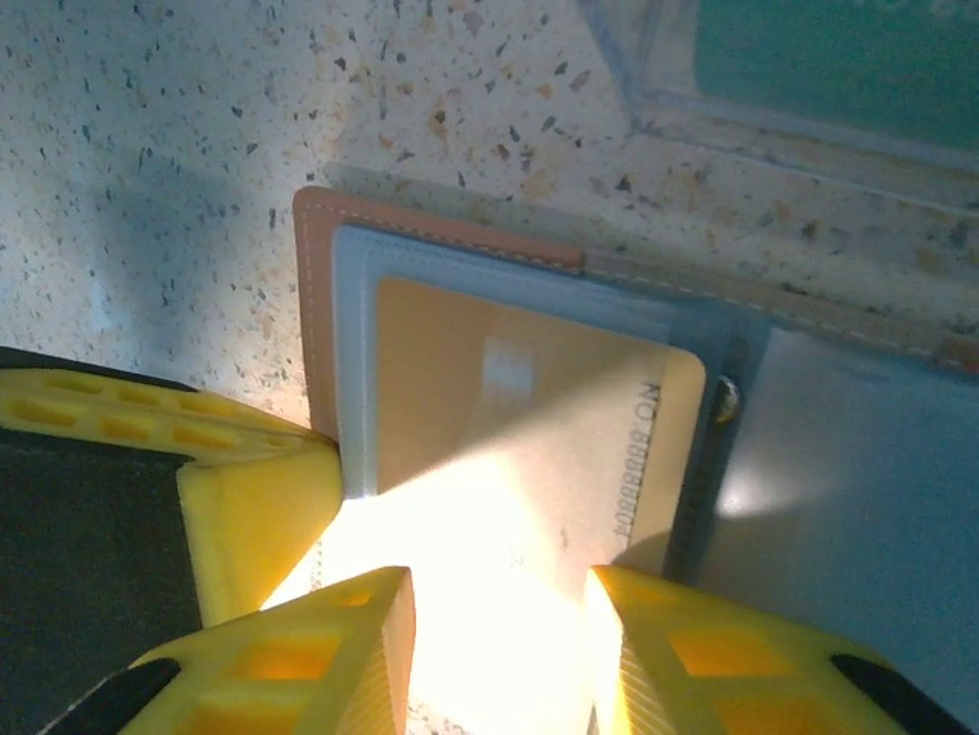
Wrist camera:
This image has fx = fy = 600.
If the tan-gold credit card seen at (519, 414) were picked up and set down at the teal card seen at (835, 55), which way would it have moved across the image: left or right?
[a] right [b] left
[a]
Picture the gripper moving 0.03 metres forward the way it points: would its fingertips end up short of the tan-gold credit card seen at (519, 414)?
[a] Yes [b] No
[b]
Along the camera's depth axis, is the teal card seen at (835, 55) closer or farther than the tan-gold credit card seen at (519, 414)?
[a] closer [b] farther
[a]
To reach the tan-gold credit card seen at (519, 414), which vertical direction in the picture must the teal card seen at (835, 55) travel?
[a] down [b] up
[a]
